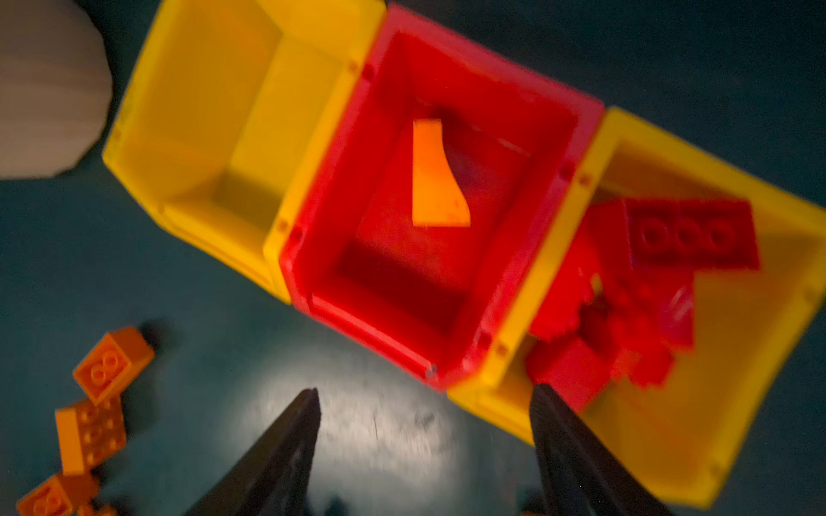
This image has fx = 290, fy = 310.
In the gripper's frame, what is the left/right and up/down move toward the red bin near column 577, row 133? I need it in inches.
Go 3.2 in right and 2.6 in up.
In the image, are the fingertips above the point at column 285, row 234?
No.
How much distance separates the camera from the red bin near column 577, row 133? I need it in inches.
About 5.5 in.
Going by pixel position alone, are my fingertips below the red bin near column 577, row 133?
Yes.
